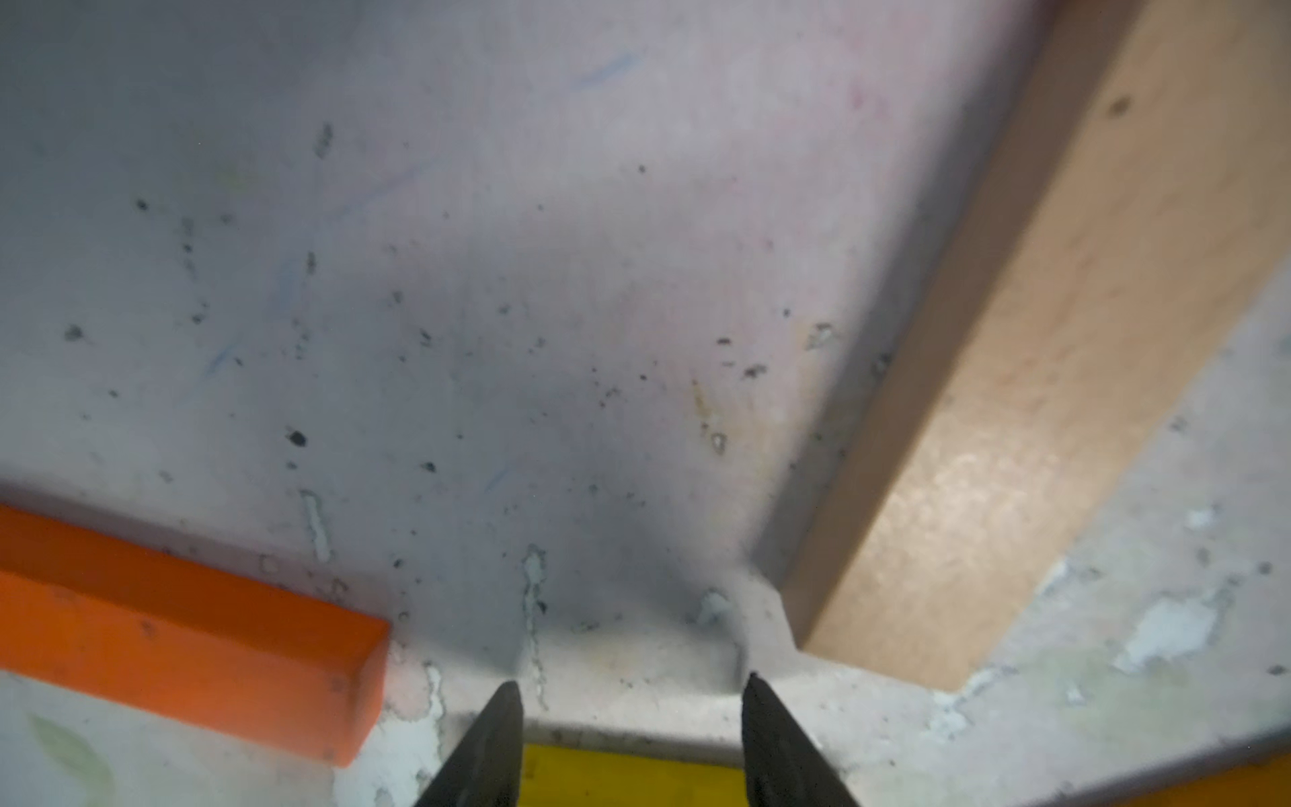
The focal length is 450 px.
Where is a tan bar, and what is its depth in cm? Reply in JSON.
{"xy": [1049, 349], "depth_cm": 5.5}
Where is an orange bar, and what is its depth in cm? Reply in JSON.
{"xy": [174, 628], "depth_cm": 8.6}
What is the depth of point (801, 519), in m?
0.081
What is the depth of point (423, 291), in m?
0.071
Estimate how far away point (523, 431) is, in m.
0.078
